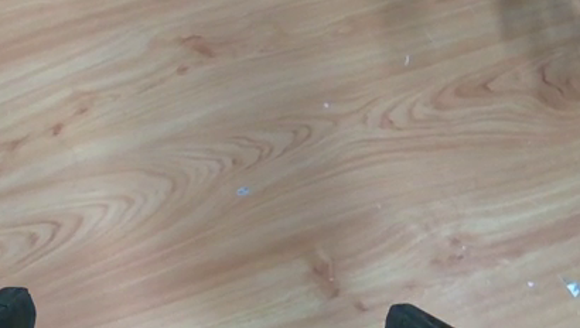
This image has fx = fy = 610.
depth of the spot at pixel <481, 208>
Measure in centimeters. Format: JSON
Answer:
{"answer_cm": 43.5}
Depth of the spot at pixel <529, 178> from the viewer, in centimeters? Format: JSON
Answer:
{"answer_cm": 44.2}
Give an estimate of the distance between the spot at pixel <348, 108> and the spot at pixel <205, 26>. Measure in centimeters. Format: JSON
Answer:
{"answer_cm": 11.5}
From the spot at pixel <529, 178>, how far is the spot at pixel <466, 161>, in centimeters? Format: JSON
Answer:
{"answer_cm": 4.5}
